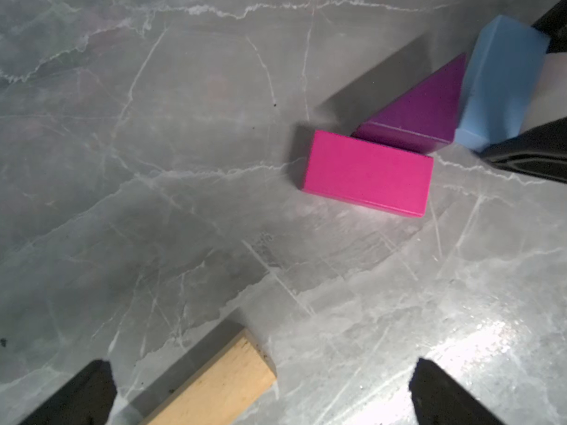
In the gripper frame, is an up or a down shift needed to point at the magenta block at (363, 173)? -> up
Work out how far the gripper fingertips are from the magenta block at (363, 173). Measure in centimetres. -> 9.8 centimetres
